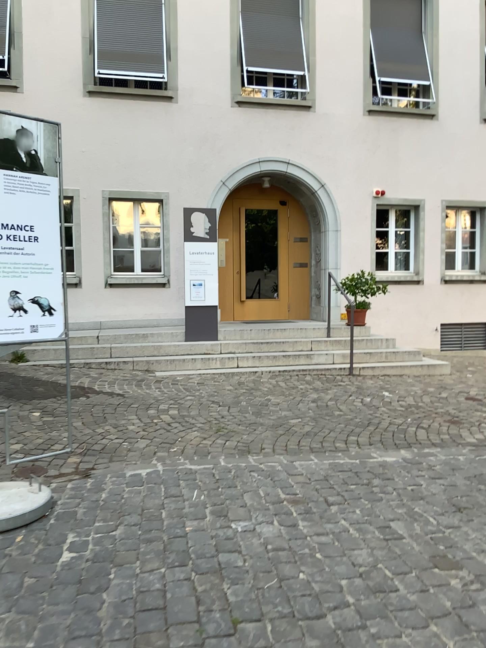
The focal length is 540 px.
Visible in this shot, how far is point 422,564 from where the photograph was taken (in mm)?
2523

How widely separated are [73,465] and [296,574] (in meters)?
2.03

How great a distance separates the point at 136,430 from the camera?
15.6 feet

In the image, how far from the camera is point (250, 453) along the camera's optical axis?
4293 mm

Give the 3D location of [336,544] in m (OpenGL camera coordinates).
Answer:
(0.47, -1.14, -2.70)

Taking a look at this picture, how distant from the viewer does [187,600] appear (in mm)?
2166

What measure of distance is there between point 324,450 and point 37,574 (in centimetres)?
261

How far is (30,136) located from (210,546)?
247cm

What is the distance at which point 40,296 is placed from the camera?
3.19 m

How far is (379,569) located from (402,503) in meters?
0.90

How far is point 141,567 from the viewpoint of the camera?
7.96ft

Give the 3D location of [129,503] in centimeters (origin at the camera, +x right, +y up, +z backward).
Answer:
(-66, -110, -317)

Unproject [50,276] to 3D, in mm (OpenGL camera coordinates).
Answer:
(-1137, 244, -3203)

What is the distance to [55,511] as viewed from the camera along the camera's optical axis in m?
3.05

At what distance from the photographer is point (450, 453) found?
14.4 ft

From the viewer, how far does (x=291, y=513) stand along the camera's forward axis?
3092mm
